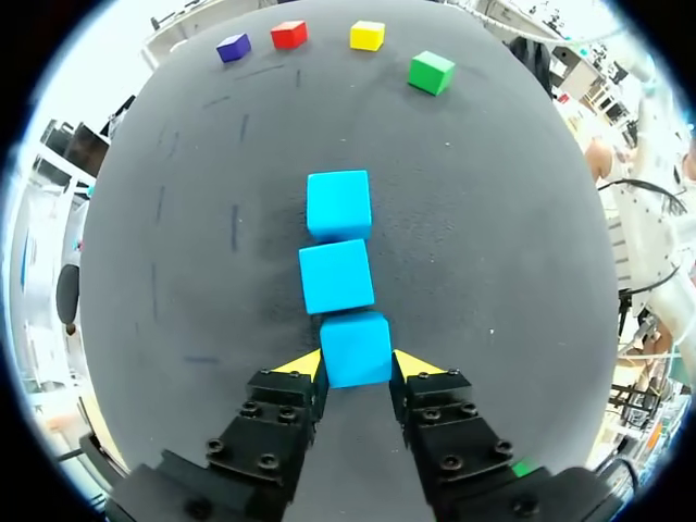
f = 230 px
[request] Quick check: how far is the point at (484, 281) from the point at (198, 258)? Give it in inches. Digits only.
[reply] 7.6
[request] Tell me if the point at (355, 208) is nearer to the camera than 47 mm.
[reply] No.
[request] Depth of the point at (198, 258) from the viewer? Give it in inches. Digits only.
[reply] 5.1
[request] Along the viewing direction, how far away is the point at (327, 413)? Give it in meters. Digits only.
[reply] 0.118
